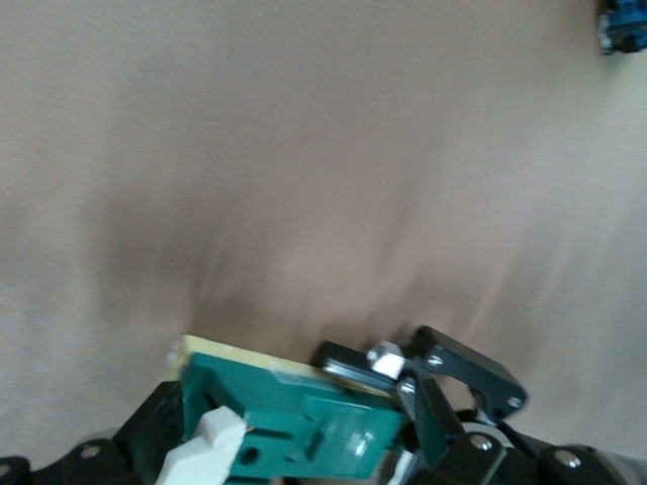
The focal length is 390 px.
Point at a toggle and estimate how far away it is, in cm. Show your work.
Location: (201, 449)
Endpoints: (184, 443), (232, 463)
Size in the image = √((232 - 184)² + (463 - 443)²) = 52 px
True size ≈ 1.8 cm
Distance = focal length · true size / size in the image = 390 · 1.8 / 52 = 13.5 cm
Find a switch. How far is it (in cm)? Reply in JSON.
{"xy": [325, 430], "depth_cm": 18.4}
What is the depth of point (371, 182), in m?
0.198
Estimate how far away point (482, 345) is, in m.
0.270
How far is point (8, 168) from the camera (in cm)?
13.6
